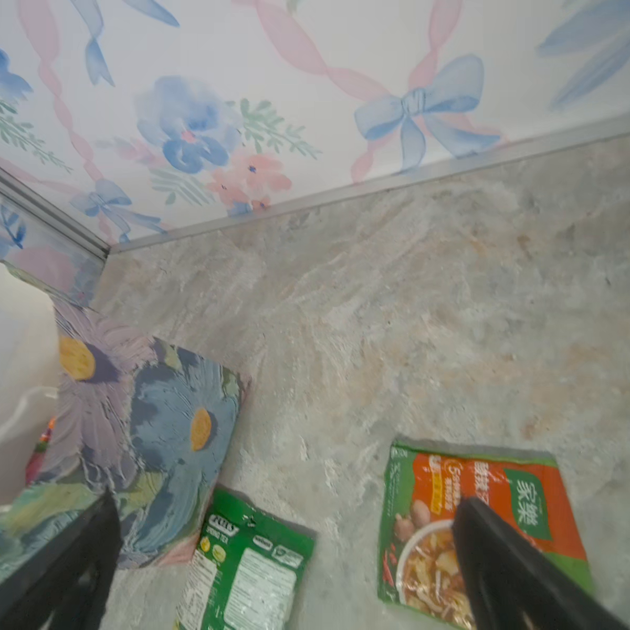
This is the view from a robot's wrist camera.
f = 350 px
> Keeping the camera still, which direction would the orange-and-green nut packet seen at (436, 473) have to move to be centred left-to-right in the image? Answer left or right.
left
> Answer right or left: which side of the green packet seen at (250, 556) is the gripper on in the image?
right
